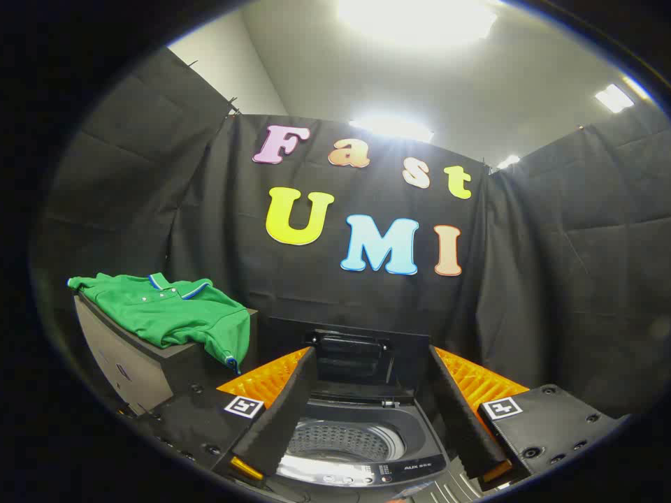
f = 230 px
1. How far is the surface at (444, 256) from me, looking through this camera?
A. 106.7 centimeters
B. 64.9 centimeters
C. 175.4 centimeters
A
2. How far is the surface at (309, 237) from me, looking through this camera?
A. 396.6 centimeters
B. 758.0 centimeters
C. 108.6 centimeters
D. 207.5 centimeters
C
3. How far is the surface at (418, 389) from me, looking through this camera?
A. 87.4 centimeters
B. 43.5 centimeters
B
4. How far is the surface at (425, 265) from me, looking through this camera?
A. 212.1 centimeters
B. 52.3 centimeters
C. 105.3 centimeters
C
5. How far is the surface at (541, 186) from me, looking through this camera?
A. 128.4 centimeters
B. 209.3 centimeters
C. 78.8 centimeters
C
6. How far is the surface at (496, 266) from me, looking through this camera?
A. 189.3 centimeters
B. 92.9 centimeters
B
